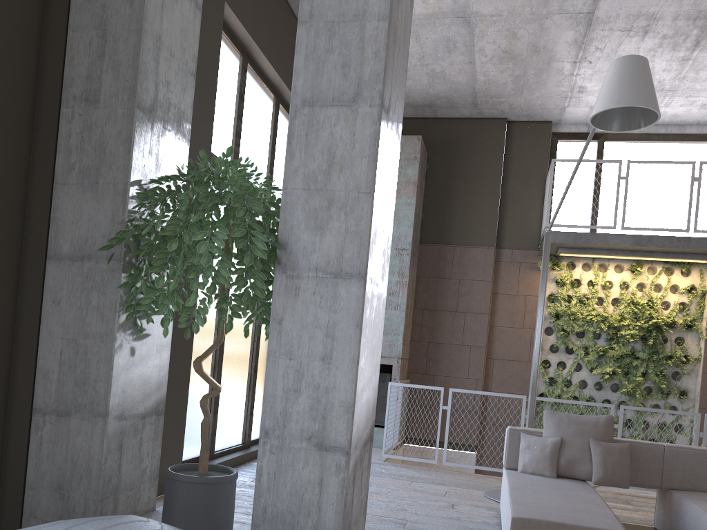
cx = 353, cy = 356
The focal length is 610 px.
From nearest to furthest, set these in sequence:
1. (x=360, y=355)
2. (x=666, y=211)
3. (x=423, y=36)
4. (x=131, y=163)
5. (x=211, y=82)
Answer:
(x=360, y=355), (x=131, y=163), (x=211, y=82), (x=423, y=36), (x=666, y=211)

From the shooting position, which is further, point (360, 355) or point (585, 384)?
point (585, 384)

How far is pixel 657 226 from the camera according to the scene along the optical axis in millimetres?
8962

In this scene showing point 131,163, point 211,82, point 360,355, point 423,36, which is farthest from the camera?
point 423,36

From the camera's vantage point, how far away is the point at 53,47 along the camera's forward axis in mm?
2877

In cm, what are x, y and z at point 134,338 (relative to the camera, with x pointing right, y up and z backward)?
(-105, 9, -291)

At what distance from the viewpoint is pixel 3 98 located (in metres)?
2.70

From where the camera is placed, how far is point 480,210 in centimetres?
927

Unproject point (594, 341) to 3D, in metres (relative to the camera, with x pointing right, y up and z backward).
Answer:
(3.62, 0.22, -9.10)

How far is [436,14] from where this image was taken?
6686 mm

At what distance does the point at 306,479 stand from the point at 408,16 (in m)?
2.22

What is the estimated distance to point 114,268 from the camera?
2.77 m

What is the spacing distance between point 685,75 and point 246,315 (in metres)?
7.12

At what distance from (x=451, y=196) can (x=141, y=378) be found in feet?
24.1

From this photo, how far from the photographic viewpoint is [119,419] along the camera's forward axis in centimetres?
286

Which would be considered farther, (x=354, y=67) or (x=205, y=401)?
(x=205, y=401)

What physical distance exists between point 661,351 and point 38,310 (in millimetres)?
8448

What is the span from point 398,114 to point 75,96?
4.97 ft

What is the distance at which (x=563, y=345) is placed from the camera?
9.11 m

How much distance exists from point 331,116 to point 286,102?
5.23 meters

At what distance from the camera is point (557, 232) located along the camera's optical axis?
8.29 metres

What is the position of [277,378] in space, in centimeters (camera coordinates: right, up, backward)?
(-32, -10, -259)

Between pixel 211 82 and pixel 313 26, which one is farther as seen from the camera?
pixel 211 82
